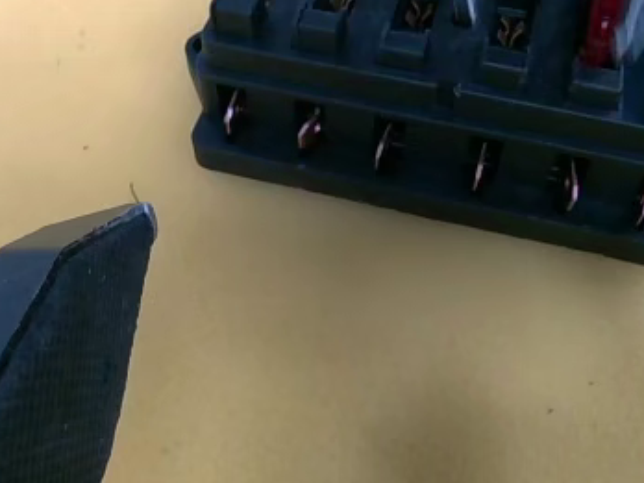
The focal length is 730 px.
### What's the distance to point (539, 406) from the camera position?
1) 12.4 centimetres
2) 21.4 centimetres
1

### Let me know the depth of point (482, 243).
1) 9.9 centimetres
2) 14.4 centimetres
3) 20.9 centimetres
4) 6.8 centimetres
2

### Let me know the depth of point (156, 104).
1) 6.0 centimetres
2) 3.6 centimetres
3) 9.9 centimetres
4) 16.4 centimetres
4

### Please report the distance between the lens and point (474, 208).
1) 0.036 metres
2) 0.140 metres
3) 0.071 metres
2

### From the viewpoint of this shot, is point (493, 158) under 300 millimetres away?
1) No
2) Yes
2

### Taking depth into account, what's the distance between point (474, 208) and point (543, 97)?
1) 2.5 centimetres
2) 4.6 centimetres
1

